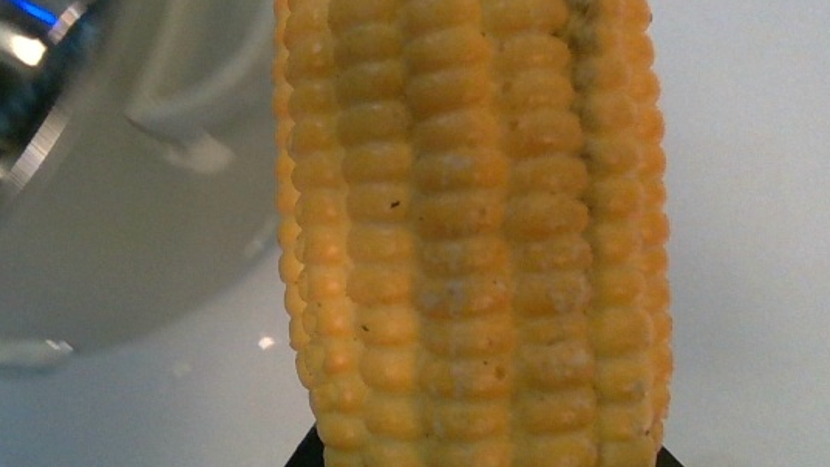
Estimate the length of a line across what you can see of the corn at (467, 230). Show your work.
Physical size ≈ 4.4 cm
Edges: (280, 235), (666, 226)
Size in pixels = sqrt((666 - 280)^2 + (235 - 226)^2) = 386 px
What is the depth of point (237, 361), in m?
0.28
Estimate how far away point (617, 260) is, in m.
0.06
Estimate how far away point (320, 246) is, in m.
0.07
